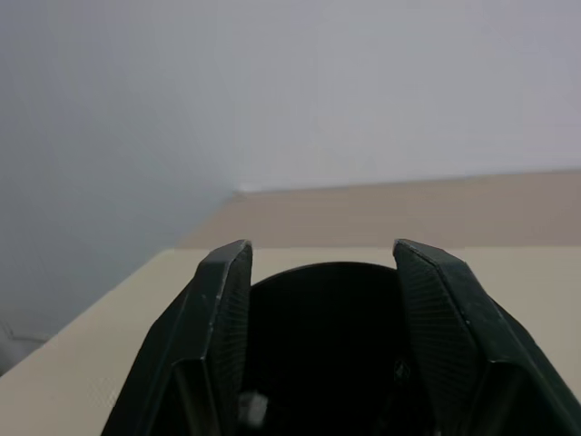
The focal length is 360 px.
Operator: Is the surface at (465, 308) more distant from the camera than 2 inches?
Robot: yep
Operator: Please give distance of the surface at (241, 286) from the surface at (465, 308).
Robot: 1.9 inches
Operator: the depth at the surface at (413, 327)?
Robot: 3.3 inches
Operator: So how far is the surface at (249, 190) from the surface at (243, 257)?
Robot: 22.8 inches
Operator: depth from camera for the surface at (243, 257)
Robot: 3.5 inches
